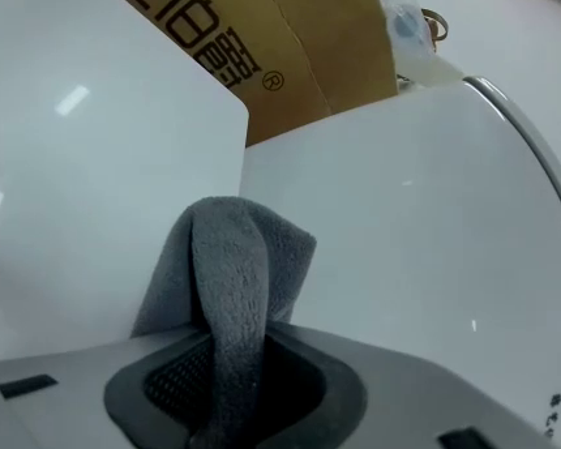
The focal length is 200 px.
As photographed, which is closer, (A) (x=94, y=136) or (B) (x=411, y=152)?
(A) (x=94, y=136)

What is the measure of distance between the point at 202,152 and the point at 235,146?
42 millimetres

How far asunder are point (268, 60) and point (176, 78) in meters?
0.180

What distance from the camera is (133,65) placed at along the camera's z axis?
0.096 meters

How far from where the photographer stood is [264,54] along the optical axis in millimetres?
236

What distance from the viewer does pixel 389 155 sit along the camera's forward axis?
6.69 inches

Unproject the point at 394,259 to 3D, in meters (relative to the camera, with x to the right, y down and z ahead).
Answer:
(0.083, 0.024, 0.138)

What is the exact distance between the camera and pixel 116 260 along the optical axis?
76 millimetres

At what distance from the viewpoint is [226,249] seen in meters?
0.093

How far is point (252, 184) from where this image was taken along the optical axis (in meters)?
0.231

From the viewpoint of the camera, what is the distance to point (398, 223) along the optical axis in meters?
0.145

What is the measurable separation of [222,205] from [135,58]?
141mm

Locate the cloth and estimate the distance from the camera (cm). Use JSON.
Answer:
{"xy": [231, 286], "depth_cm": 8.8}

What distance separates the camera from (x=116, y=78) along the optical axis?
0.085 metres

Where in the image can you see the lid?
[429, 234]

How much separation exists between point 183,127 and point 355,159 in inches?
6.07

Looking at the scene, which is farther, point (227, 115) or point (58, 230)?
point (227, 115)

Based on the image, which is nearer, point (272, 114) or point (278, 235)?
point (278, 235)

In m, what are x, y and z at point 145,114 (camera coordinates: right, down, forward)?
(-0.088, -0.077, 0.103)
